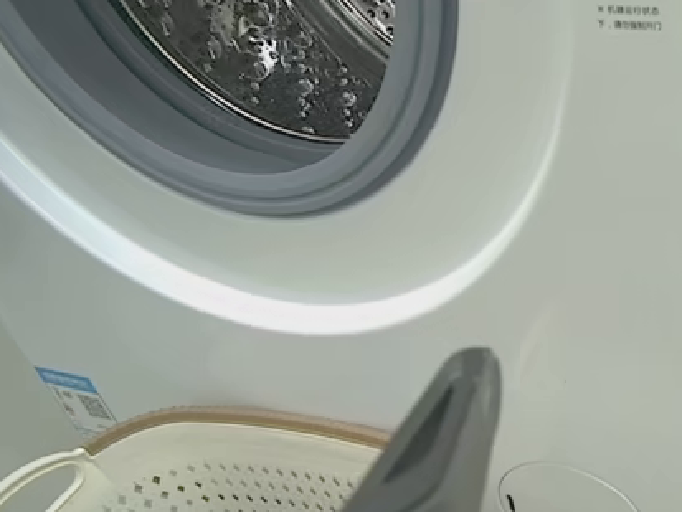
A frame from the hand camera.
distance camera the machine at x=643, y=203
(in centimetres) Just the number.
36.6
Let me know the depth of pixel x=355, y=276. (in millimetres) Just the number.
528
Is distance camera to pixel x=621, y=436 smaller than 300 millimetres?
no
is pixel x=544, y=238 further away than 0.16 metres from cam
yes
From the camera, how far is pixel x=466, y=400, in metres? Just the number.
0.093
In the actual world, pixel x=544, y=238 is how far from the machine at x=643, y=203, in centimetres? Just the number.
5.9
